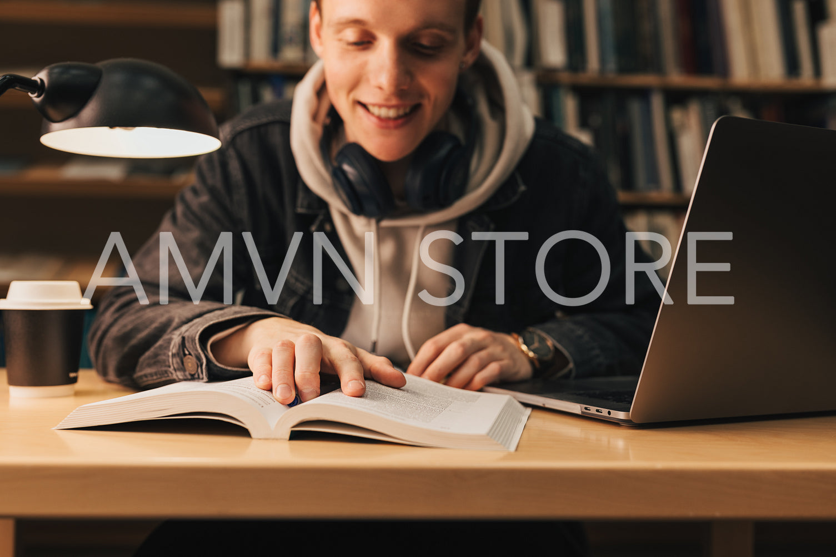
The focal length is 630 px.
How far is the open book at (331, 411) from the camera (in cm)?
52.3
